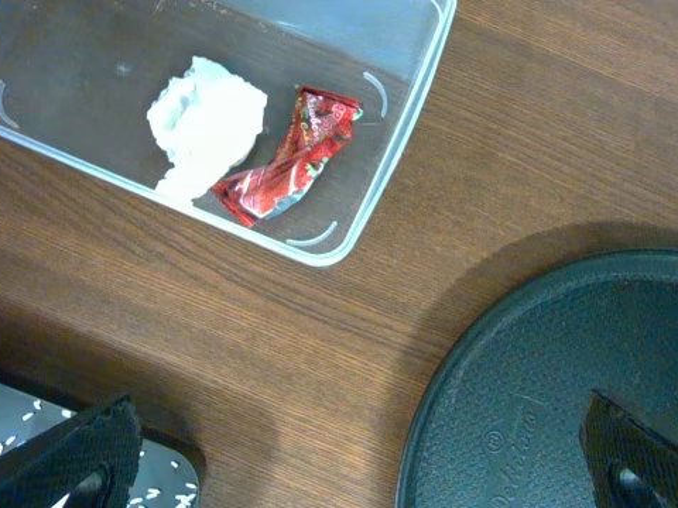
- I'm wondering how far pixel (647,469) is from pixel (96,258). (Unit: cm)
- approximately 33.9 cm
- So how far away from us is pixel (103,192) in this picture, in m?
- approximately 0.337 m
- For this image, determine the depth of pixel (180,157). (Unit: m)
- approximately 0.315 m
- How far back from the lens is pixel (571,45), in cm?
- approximately 35.9 cm
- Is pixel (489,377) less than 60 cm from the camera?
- yes
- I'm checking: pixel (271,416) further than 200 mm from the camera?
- yes
